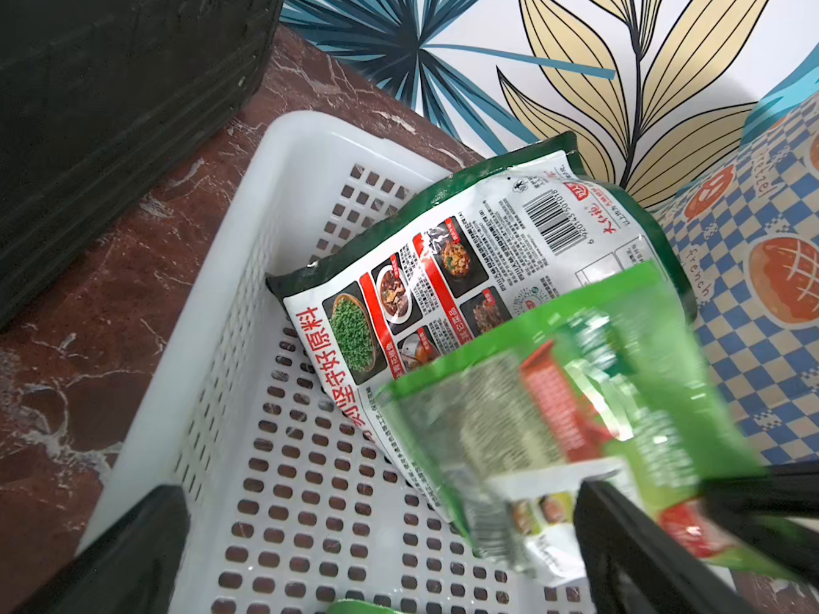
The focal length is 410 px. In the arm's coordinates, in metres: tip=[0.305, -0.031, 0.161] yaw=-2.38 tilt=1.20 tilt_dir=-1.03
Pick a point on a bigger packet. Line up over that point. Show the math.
Bigger packet: pixel (460, 275)
Spot straight below the gripper: (230, 558)
Gap right in the picture ≈ 0.086 m
Gap up in the picture ≈ 0.129 m
Picture right, in the arm's axes = (cos(yaw), sin(yaw)) = (cos(-2.38), sin(-2.38)) = (-0.724, -0.690)
Picture up, in the arm's axes = (-sin(yaw), cos(yaw)) = (0.690, -0.724)
Move = gap right * picture right + gap up * picture up = 0.086 * (-0.724, -0.690) + 0.129 * (0.690, -0.724) = (0.027, -0.153) m
Target = tip + move = (0.305, -0.031) + (0.027, -0.153) = (0.332, -0.184) m
Distance to move = sqrt(0.027^2 + (-0.153)^2) = 0.155 m
Already lined up (within 0.02 m)? 0.155 >= 0.02, so no
